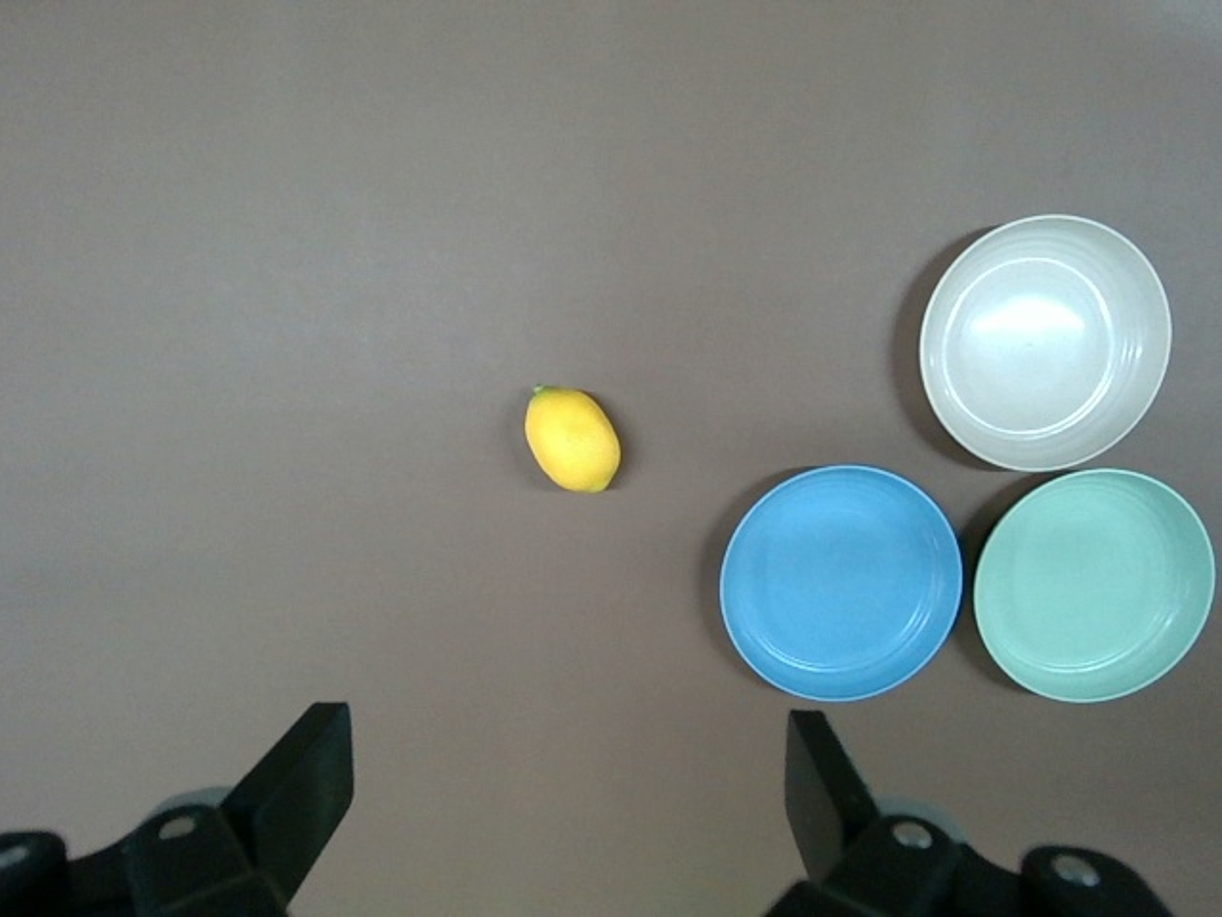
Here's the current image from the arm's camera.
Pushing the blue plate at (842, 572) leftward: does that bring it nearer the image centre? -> yes
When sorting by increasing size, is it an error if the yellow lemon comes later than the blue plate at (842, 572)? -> yes
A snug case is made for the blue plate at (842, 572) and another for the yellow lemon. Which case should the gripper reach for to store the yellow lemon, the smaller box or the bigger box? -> the smaller box
